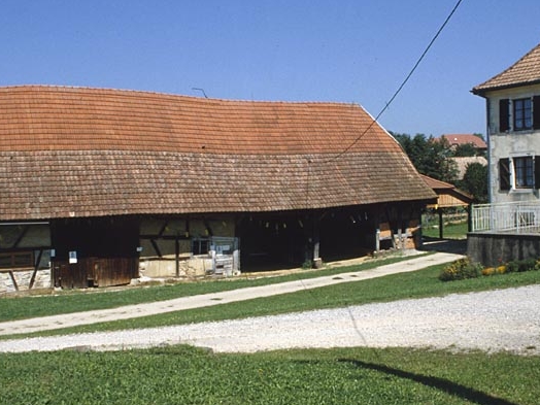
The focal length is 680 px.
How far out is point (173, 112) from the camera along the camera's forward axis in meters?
29.5

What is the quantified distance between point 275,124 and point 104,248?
36.8 feet

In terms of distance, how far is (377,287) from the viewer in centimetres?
1906

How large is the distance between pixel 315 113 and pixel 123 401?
88.6 ft

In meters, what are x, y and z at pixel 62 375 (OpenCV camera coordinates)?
(-2.71, 2.26, 8.93)

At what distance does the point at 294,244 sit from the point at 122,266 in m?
7.81

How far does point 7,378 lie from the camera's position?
9.00 m

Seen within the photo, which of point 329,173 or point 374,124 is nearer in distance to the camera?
point 329,173

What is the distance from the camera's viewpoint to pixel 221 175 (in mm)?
26874

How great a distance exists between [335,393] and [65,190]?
17.8 m

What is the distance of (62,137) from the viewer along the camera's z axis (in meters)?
25.4

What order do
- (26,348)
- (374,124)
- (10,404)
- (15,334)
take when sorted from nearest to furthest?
1. (10,404)
2. (26,348)
3. (15,334)
4. (374,124)

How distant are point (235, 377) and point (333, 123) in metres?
25.9

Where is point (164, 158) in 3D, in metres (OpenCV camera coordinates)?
(-4.10, -1.72, 26.45)

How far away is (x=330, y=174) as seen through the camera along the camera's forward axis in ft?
95.9

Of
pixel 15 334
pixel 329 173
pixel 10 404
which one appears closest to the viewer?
pixel 10 404

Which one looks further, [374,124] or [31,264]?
[374,124]

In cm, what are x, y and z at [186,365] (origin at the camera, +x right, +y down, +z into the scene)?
(-115, 224, 936)

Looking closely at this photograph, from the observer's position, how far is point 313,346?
10.9m

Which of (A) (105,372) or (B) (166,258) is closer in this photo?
(A) (105,372)

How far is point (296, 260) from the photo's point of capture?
93.4 ft

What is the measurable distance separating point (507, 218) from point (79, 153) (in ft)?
50.2

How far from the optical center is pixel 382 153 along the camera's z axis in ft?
106
